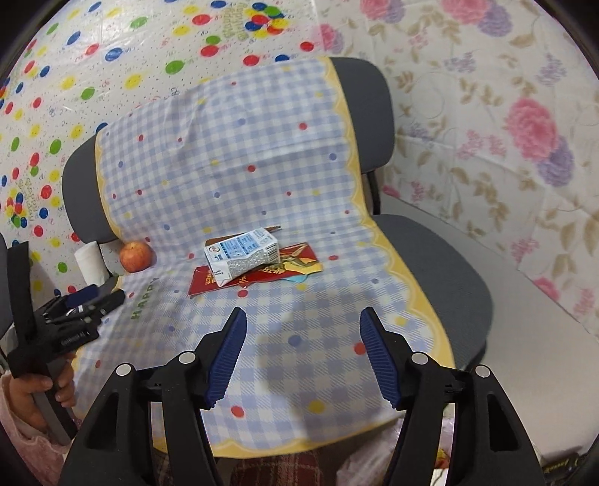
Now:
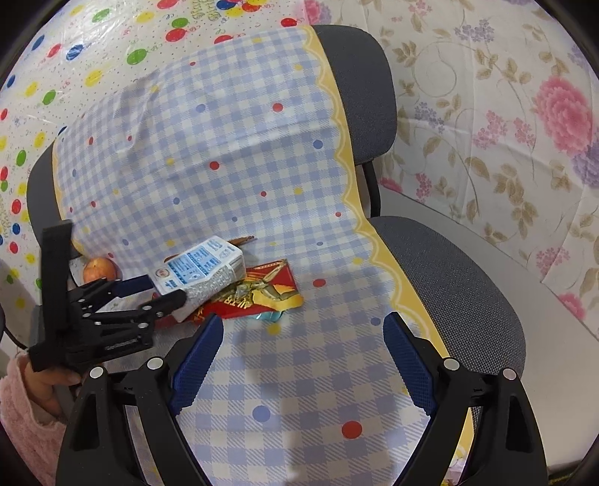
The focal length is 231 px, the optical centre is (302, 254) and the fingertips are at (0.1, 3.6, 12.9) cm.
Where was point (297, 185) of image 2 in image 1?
[315, 187]
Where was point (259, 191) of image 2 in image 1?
[285, 191]
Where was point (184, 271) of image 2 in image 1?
[231, 250]
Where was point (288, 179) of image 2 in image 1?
[308, 183]
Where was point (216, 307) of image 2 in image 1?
[256, 274]
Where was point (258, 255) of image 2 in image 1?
[284, 240]
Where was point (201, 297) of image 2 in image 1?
[239, 269]
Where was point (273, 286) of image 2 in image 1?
[299, 259]
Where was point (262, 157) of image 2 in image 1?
[289, 164]
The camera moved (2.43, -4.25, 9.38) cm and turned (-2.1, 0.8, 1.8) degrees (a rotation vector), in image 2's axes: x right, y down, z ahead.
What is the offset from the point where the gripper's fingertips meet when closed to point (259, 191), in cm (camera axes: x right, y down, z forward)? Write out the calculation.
In image 1: (285, 191)
Lens distortion: too large to triangulate
Depth ≈ 35.2 cm
Right of the camera ≈ -6.8 cm
Down from the camera ≈ -9.9 cm
From the fingertips = (right, down, depth) - fingertips = (-6.8, -9.9, 35.2) - (0.1, 3.6, 12.9) = (-6.9, -13.5, 22.3) cm
Between the fingers? no
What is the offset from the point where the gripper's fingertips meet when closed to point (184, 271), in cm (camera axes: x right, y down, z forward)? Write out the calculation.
In image 1: (231, 250)
Lens distortion: too large to triangulate
Depth ≈ 24.2 cm
Right of the camera ≈ -13.6 cm
Down from the camera ≈ 1.9 cm
From the fingertips = (right, down, depth) - fingertips = (-13.6, 1.9, 24.2) - (0.1, 3.6, 12.9) = (-13.7, -1.7, 11.3) cm
Between the fingers? no
